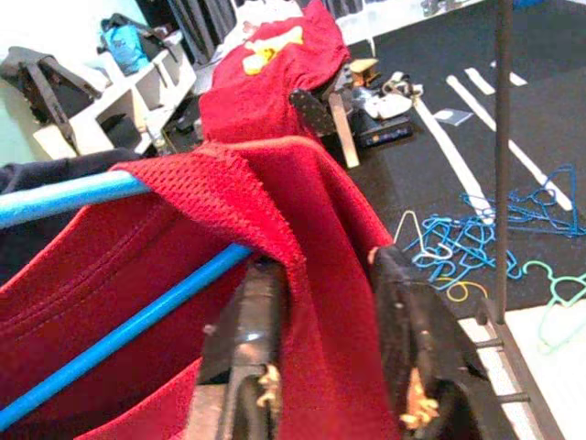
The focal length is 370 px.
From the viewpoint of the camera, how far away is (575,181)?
1.008 meters

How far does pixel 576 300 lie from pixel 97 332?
97.5 centimetres

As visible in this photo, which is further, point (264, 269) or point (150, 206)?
point (150, 206)

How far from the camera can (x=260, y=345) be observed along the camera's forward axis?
6.7cm

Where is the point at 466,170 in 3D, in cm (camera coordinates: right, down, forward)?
(55.5, -14.7, 118.5)

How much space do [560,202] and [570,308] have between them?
31.7 cm

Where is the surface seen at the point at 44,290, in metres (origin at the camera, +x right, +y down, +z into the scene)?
(-0.077, 0.023, 0.114)

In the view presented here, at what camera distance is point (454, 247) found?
99.8cm

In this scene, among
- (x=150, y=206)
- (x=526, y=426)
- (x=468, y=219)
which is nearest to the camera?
(x=150, y=206)

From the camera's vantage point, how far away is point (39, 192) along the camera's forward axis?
103 millimetres

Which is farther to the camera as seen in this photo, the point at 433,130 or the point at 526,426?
the point at 433,130

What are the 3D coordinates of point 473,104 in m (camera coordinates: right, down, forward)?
(0.703, -0.432, 1.439)

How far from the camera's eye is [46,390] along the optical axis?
0.137 m

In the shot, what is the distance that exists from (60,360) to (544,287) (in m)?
0.979

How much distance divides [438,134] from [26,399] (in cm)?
144.5

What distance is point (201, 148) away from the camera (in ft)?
0.305

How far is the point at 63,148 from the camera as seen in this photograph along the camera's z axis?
159.4 cm

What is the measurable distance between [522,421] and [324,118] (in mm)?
848

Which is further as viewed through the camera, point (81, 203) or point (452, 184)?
point (452, 184)

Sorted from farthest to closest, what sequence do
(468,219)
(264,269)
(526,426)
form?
1. (468,219)
2. (526,426)
3. (264,269)

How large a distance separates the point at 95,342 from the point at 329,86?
1.114 meters

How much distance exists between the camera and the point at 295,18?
4.512 ft

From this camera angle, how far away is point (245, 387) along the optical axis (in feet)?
0.200
